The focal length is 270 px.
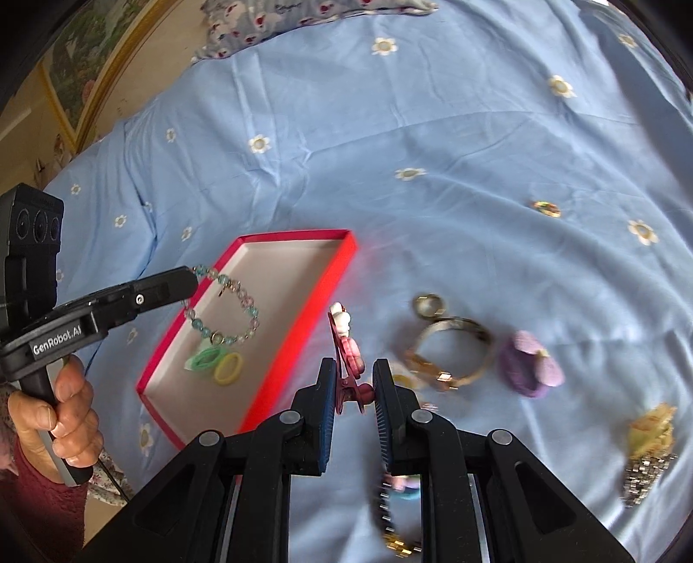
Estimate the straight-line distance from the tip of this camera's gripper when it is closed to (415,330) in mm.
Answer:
98

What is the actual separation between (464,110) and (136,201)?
980mm

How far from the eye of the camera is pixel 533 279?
7.31 inches

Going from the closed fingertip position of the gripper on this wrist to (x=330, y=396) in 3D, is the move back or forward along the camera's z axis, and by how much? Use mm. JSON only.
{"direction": "back", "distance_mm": 36}

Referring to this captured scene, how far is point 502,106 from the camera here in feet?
0.973

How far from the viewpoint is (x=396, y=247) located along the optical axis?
27.6 centimetres

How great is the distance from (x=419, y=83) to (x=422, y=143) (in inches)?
5.10

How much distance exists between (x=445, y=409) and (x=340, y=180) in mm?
385

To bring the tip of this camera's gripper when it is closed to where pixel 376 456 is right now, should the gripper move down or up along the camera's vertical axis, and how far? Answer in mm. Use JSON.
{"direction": "down", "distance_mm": 69}

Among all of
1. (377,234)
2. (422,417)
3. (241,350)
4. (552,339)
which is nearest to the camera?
(422,417)

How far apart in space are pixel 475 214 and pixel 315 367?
0.223 m

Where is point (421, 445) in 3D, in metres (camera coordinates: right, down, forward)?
(0.022, 0.046, 0.071)

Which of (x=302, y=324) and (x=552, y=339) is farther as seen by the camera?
(x=302, y=324)

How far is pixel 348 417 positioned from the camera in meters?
0.181

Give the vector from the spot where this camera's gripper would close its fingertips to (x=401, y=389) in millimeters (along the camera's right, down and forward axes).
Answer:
(18, 0, -31)

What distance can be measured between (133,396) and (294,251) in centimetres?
35.4

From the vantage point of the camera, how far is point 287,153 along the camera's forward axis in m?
0.469

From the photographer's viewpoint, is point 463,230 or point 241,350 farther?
point 241,350

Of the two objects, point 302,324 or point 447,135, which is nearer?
point 302,324

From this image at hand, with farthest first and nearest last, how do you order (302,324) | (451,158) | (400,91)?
(400,91) > (451,158) > (302,324)

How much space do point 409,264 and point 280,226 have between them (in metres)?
0.252

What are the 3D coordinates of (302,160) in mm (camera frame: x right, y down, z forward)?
(-97, -266, 468)

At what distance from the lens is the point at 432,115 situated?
0.357m

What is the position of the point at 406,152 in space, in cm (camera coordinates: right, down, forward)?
(8.9, -23.5, 38.3)

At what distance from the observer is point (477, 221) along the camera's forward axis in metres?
0.246

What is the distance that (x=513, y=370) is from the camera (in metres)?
0.149

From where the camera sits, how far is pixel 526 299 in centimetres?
18.0
